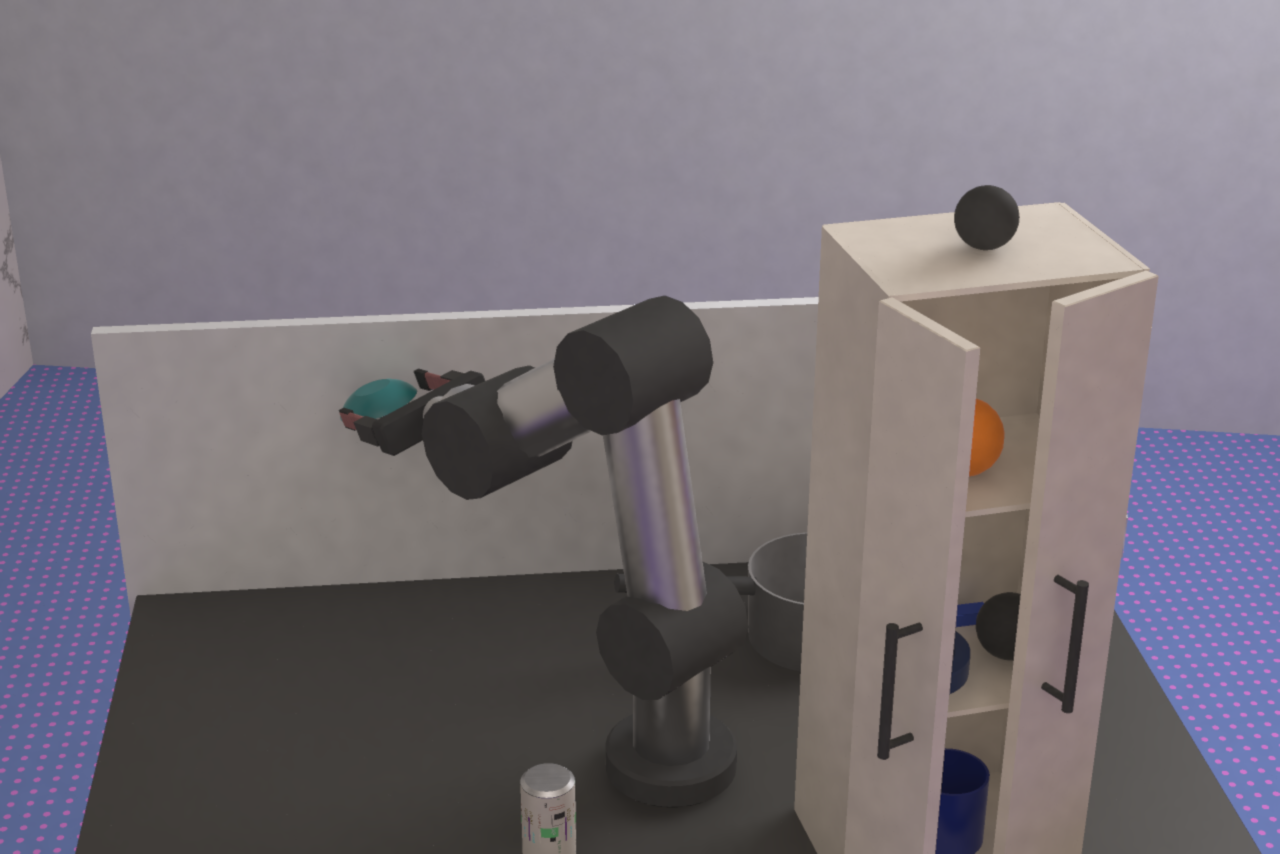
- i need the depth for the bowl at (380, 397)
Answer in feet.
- 7.3 feet.
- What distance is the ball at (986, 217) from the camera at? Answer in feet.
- 5.4 feet.
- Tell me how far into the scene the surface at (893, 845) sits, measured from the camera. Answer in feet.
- 5.8 feet.
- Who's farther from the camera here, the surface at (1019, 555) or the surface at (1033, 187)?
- The surface at (1033, 187).
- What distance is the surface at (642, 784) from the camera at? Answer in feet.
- 6.7 feet.
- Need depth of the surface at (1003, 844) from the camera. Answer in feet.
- 6.0 feet.
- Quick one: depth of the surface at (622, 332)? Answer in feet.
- 6.1 feet.
